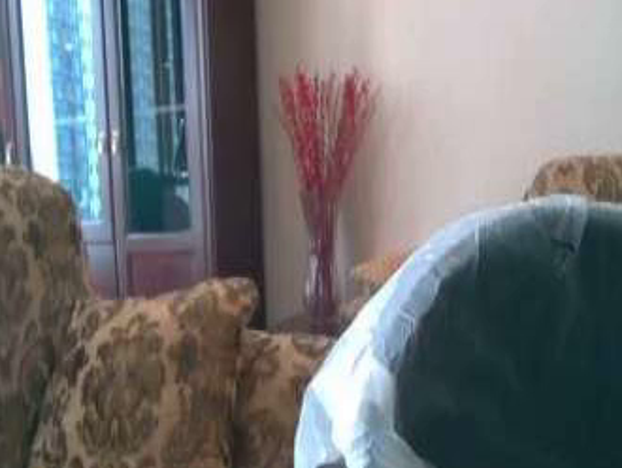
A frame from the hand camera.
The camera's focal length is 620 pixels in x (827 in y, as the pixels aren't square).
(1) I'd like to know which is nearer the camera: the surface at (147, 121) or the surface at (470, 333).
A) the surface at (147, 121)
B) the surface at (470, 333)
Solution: B
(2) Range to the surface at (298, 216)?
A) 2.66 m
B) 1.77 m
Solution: A
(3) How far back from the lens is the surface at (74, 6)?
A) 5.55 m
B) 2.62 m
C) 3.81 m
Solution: B
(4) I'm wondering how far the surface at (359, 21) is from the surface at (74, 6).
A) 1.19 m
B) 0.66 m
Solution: A
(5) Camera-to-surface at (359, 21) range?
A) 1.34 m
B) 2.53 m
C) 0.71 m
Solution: B
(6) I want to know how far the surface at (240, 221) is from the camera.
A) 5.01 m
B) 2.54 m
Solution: B
